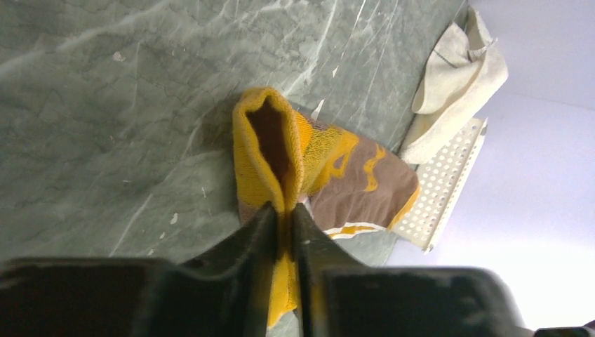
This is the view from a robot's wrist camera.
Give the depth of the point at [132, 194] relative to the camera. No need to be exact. 6 inches.
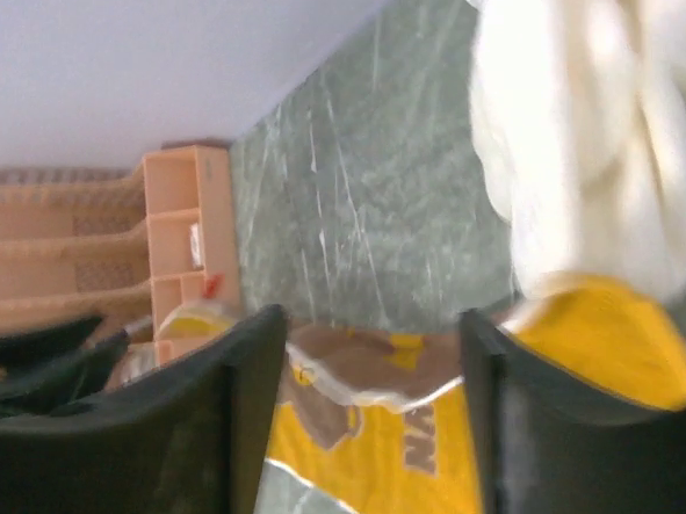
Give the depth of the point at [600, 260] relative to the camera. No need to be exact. 8 inches.
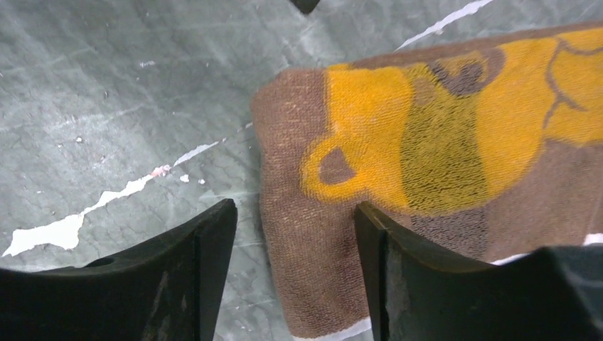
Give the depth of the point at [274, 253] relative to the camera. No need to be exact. 6 inches.
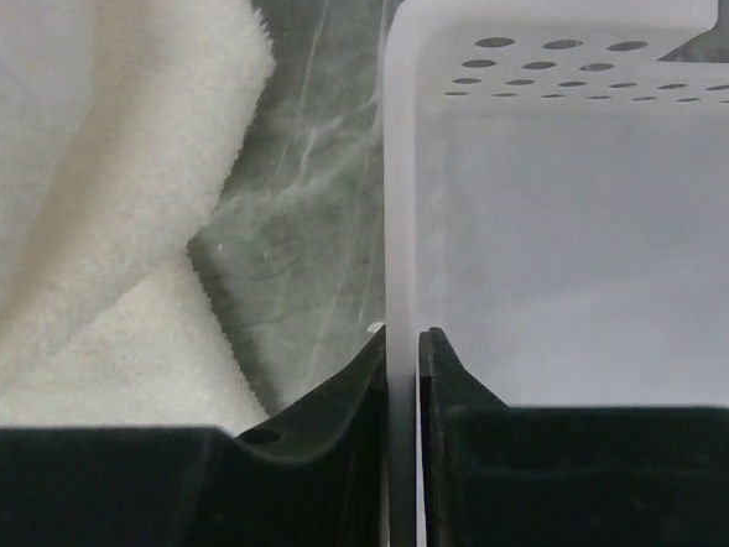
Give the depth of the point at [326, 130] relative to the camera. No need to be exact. 7 inches.
